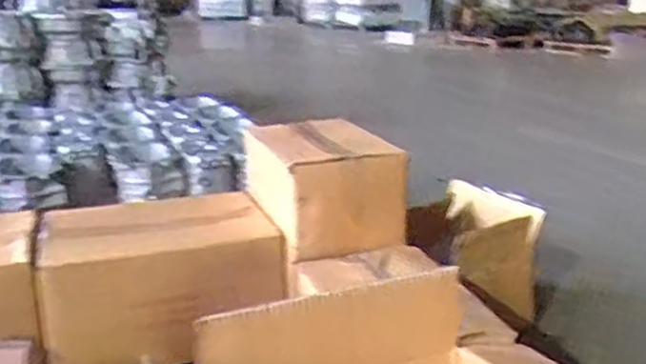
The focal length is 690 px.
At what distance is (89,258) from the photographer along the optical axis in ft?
3.440

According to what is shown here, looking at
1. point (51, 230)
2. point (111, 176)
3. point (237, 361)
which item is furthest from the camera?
point (111, 176)

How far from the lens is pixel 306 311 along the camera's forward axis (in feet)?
2.475

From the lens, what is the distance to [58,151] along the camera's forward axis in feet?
6.680

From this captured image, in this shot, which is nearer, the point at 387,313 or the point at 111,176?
the point at 387,313

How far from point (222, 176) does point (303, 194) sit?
0.872 meters

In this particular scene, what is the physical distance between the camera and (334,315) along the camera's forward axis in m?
0.775

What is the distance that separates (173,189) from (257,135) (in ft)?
2.214

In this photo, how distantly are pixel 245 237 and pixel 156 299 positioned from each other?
17.0cm

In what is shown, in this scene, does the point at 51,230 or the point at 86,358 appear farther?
the point at 51,230

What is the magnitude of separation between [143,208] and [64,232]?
0.189 metres

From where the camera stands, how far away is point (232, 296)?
1.107 m

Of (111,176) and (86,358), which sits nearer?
(86,358)

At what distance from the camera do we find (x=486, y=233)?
140.2cm

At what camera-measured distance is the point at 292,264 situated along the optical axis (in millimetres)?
1121

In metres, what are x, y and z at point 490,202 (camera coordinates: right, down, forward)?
(0.390, 0.048, 1.610)

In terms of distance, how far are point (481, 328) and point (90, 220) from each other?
720 mm

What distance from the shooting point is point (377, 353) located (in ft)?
2.662

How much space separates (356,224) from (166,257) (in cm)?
30.8

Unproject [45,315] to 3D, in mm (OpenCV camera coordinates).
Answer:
(-411, 198, 1021)

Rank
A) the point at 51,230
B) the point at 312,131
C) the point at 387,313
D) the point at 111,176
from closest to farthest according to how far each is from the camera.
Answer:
1. the point at 387,313
2. the point at 51,230
3. the point at 312,131
4. the point at 111,176

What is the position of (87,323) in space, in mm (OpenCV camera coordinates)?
(-358, 215, 1046)

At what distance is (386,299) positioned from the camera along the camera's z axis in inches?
31.16
